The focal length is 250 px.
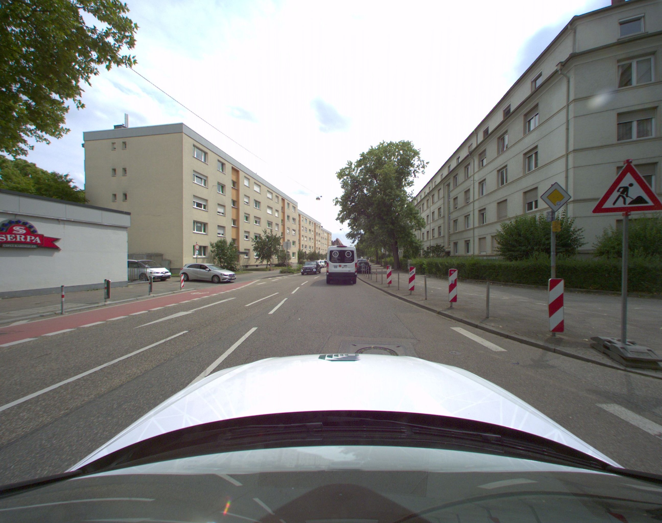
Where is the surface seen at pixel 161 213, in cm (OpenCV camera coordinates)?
(-1847, -487, 2621)

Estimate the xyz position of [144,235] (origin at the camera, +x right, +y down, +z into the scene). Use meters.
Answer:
(-20.47, -2.56, 26.56)

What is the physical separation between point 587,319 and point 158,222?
1276 inches

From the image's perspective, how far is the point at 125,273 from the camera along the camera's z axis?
48.7 feet

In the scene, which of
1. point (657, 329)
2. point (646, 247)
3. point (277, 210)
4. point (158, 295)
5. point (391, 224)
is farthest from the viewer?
point (277, 210)

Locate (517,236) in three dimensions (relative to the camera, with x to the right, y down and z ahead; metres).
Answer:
(9.97, -1.29, 13.58)

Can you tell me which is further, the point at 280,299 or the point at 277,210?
the point at 277,210

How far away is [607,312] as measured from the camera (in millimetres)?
6416

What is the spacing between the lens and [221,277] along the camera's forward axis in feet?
61.1

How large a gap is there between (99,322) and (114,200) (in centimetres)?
2869

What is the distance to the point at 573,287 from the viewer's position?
10.2 meters

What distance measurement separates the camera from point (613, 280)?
365 inches

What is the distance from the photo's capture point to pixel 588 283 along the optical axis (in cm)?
991

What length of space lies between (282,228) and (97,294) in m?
42.8

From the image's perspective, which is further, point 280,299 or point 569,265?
point 569,265

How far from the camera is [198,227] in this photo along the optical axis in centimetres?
2899

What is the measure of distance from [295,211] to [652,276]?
2303 inches

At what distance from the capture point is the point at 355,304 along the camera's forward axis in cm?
860

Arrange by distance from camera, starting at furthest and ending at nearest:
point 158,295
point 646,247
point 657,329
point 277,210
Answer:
1. point 277,210
2. point 158,295
3. point 646,247
4. point 657,329

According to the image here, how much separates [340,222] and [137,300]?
2764cm

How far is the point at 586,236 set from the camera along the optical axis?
14738 mm

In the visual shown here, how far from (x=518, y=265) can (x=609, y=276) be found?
312 cm

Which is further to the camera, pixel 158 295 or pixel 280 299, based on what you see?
pixel 158 295
